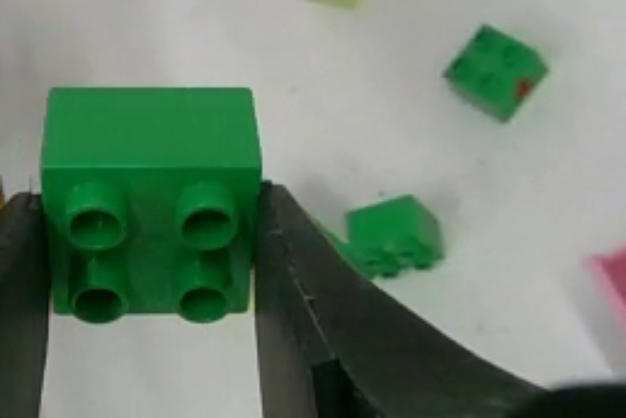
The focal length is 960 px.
If an ultrasonic sensor beside the lens pinged both, which echo would return last: the dark green lego @ (149, 173) or the green brick @ (493, 71)?
the green brick
If the green brick @ (493, 71) were slid sideways to the farther side edge of the photo, which edge would it reach, left or right?
left
If the camera wanted to lean toward the dark green lego @ (149, 173), which way would it lean, left or right?
left
If a lamp at the camera lit two equally pale objects, which would get more light, the green brick @ (493, 71) or the dark green lego @ (149, 173)?
the dark green lego
If the two objects switched spots, which would shift left in the camera's view, the green brick @ (493, 71) or the dark green lego @ (149, 173)?
the green brick
